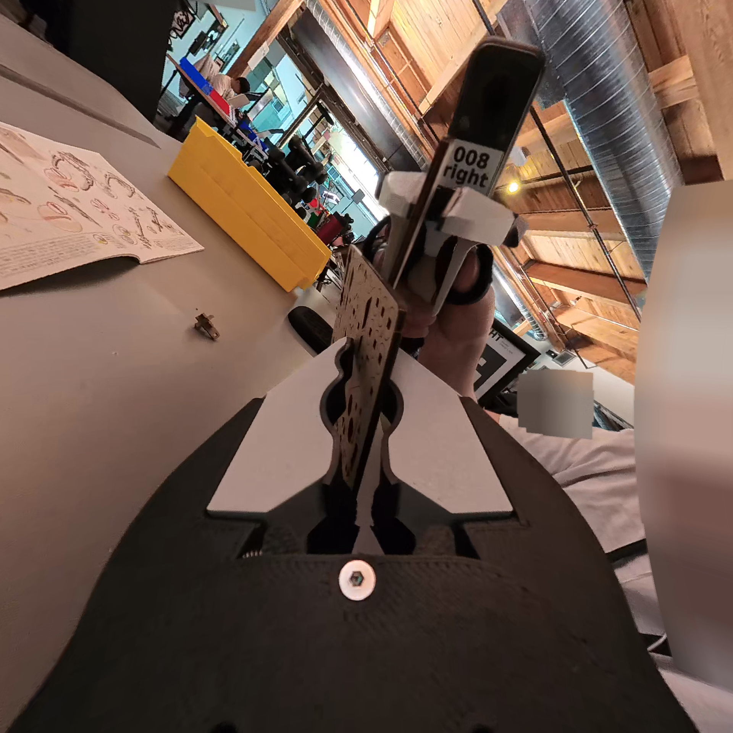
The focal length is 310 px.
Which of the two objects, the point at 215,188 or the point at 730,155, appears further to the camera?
the point at 730,155

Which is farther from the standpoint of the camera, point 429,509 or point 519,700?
point 429,509

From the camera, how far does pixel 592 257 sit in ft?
15.675

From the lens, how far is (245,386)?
271 millimetres

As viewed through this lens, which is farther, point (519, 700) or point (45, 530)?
point (45, 530)

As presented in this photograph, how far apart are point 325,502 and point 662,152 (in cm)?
321.1

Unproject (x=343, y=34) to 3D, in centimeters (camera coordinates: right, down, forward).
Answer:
(-35.0, -495.2, 458.2)

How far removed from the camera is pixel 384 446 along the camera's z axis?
3.10 inches

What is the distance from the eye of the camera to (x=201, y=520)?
0.063m

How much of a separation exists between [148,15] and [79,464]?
49.53 inches

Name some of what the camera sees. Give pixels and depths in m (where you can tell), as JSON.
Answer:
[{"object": "open instruction booklet", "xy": [79, 206]}, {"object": "thin wooden strip", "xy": [402, 254], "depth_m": 0.122}, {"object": "thin perforated wooden sheet", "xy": [367, 317], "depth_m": 0.125}, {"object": "grey table", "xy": [99, 396], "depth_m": 0.162}]

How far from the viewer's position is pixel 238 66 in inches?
189.55

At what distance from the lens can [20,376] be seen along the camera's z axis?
139mm

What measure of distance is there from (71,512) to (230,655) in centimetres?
12.6

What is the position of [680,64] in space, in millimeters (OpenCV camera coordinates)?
(2151, -2065, 2104)

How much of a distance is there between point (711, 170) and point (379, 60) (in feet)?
15.704

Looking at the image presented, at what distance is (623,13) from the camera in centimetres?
176.0

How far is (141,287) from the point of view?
25.4 cm
